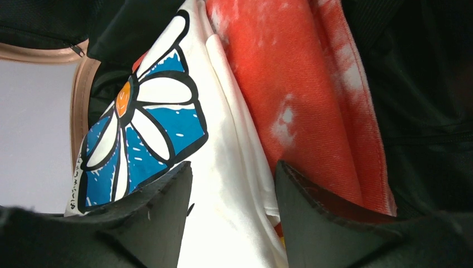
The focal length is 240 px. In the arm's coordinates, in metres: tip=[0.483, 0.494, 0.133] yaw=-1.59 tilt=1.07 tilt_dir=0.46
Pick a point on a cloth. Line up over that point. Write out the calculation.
Cloth: pixel (289, 47)
Going straight down, the gripper lands at: (232, 161)
Gap right in the picture ≈ 0.038 m
Gap up in the picture ≈ 0.063 m
Picture right, in the arm's axes = (cos(yaw), sin(yaw)) = (cos(-1.59), sin(-1.59)) = (-0.019, -1.000)
Picture up, in the arm's axes = (-sin(yaw), cos(yaw)) = (1.000, -0.019)
Move = gap right * picture right + gap up * picture up = 0.038 * (-0.019, -1.000) + 0.063 * (1.000, -0.019) = (0.062, -0.039) m
Target = tip + move = (0.483, 0.494) + (0.062, -0.039) = (0.545, 0.455) m
Length of the move = sqrt(0.062^2 + (-0.039)^2) = 0.073 m
Lined up before moving (within 0.02 m)? 0.073 >= 0.02, so no
